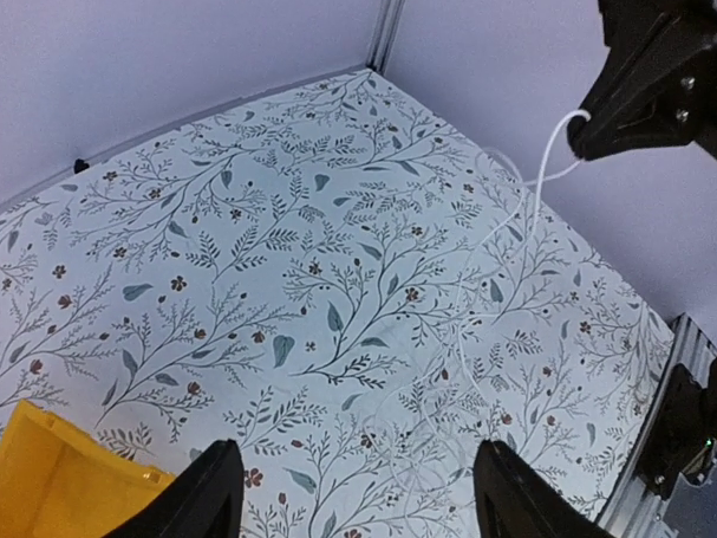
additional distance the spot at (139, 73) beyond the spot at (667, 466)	8.3 cm
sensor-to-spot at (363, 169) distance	52.4 cm
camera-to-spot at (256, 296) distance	39.0 cm
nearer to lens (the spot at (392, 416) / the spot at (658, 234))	The spot at (392, 416)
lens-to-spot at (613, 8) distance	14.2 cm
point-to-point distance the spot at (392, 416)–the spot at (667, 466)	35.7 cm
